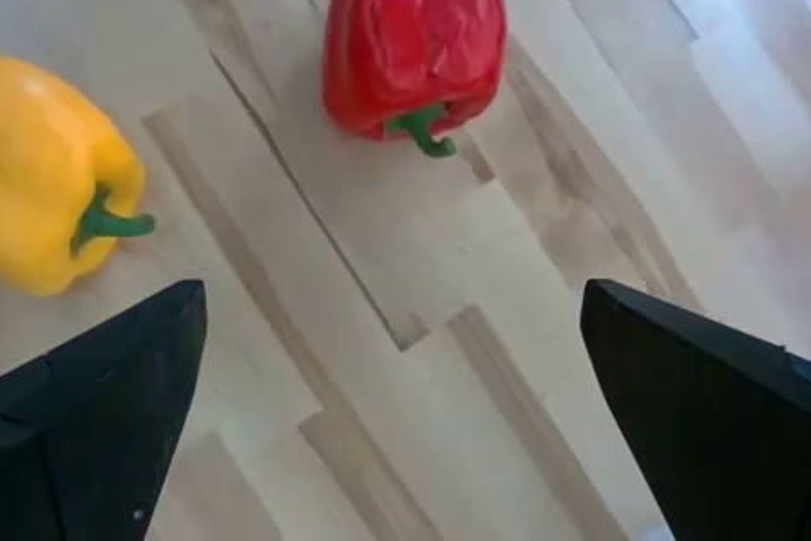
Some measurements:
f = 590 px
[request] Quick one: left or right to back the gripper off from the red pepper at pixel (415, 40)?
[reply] left
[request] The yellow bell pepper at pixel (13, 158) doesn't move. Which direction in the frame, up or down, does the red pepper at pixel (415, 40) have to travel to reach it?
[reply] down
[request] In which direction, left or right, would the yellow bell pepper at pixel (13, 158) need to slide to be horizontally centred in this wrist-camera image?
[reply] right
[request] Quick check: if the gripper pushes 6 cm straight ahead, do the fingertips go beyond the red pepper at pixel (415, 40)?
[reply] No.
